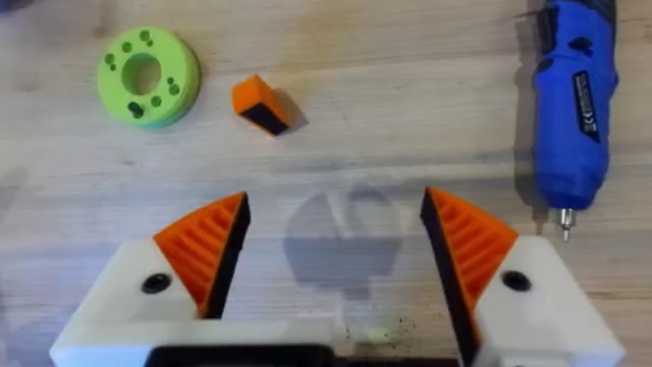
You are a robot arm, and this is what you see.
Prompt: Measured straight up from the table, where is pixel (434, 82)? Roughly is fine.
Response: Approximately 0 millimetres.

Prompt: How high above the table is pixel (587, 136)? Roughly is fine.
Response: Approximately 43 millimetres.

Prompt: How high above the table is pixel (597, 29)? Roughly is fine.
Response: Approximately 38 millimetres.

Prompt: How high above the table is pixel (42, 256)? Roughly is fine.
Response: Approximately 0 millimetres.

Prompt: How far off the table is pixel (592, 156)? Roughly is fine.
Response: Approximately 43 millimetres.

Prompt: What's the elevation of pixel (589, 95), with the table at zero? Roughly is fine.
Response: Approximately 41 millimetres.

